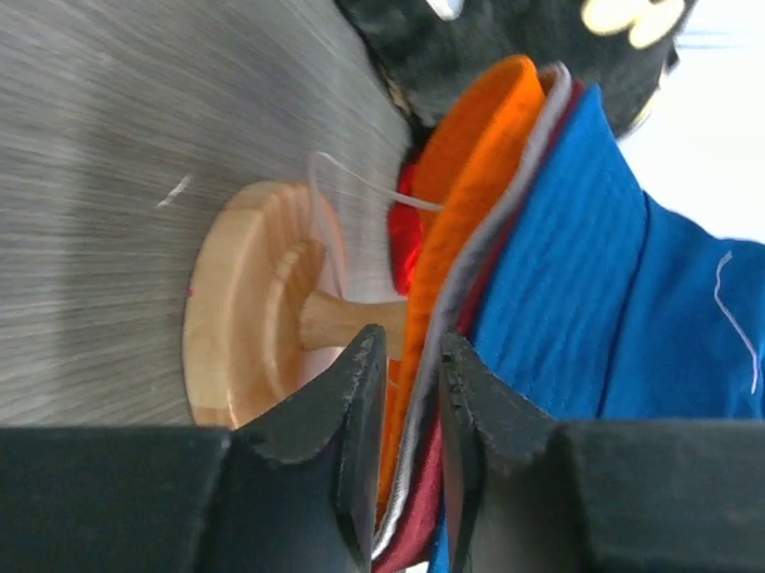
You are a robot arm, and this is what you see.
lateral correction for the stacked brims located at (475, 191): Right: 0.9 inches
the stacked brims located at (475, 191) distance along gripper axis: 2.4 inches
